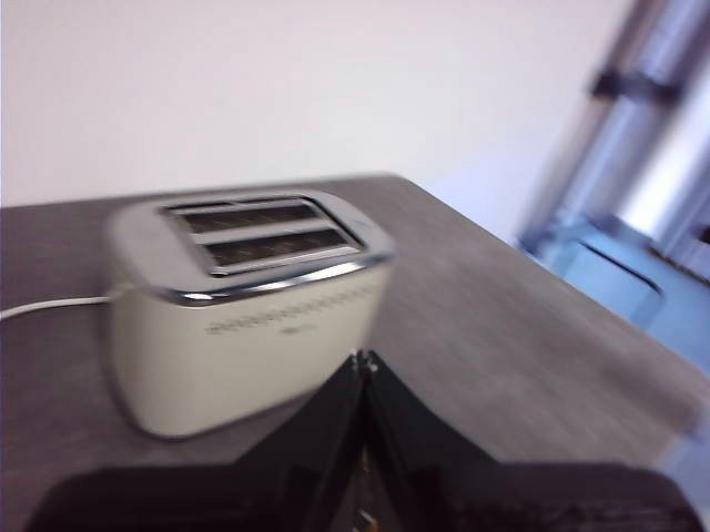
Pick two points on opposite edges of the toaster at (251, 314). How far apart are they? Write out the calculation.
Physical size ≈ 21.8 cm
Opposite edges: (244, 193), (258, 410)
Size in pixels = √((258 − 244)² + (410 − 193)²) = 217 px
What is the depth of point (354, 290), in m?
0.47
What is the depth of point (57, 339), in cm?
53.7
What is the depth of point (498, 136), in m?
1.42
